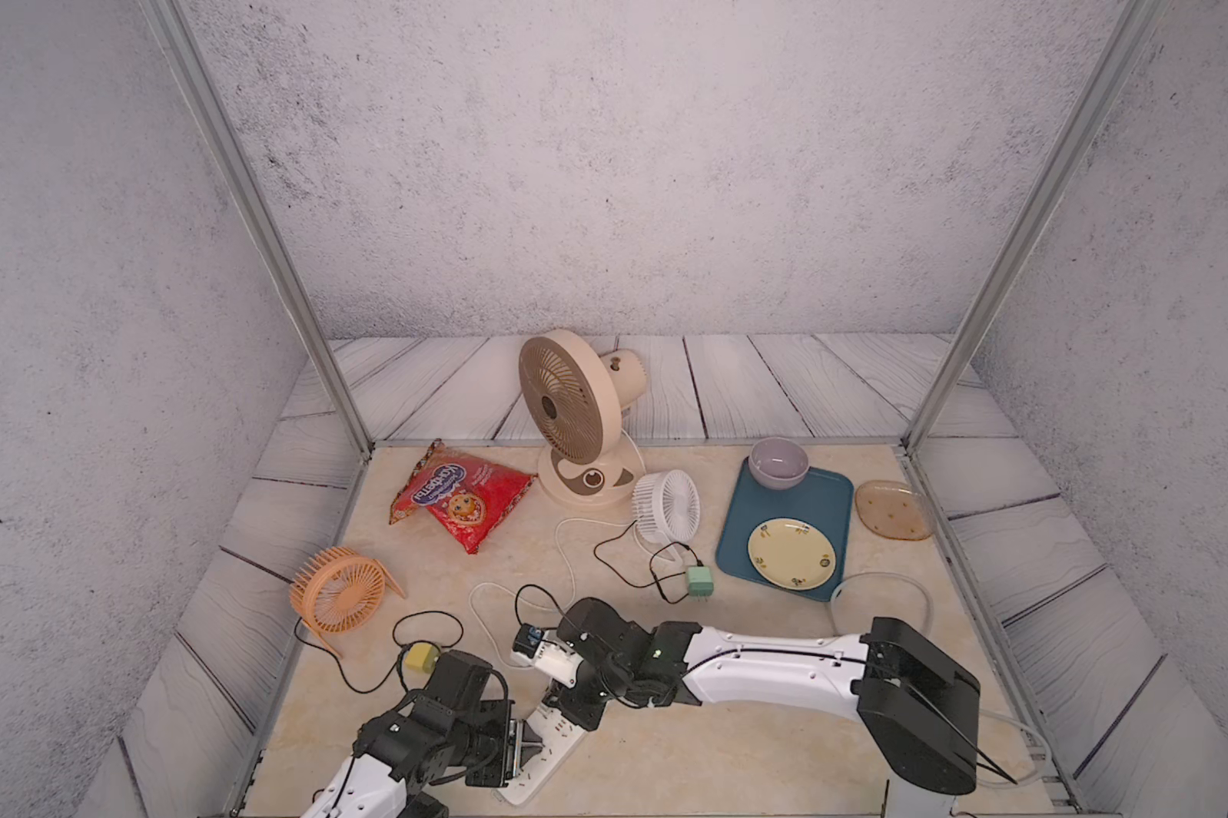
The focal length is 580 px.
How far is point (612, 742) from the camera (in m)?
0.84
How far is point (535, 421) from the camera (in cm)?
107.6
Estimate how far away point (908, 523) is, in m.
1.10
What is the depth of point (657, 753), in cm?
83.2
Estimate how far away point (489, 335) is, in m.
1.08
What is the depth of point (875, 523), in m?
1.09
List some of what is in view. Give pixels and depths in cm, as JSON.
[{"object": "teal plastic tray", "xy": [822, 498], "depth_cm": 114.0}, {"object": "red candy bag", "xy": [474, 500], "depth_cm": 106.1}, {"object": "small orange fan", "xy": [336, 591], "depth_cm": 89.5}, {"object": "lilac ceramic bowl", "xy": [776, 465], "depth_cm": 115.3}, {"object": "pale yellow painted plate", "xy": [788, 553], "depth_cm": 103.2}, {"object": "beige desk fan", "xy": [580, 398], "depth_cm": 92.4}]
